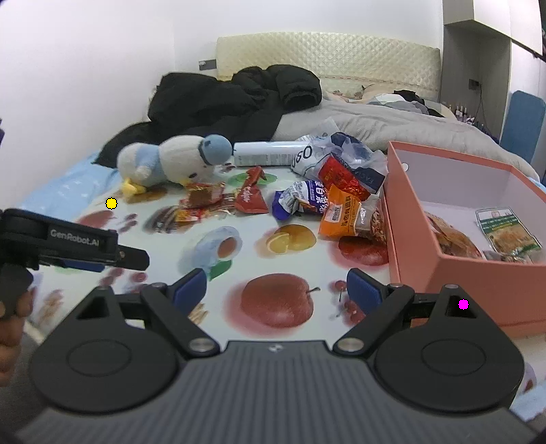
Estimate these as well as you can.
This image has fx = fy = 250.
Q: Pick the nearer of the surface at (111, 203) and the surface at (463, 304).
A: The surface at (463, 304).
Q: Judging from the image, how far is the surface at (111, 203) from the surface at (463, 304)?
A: ~59.4 cm.
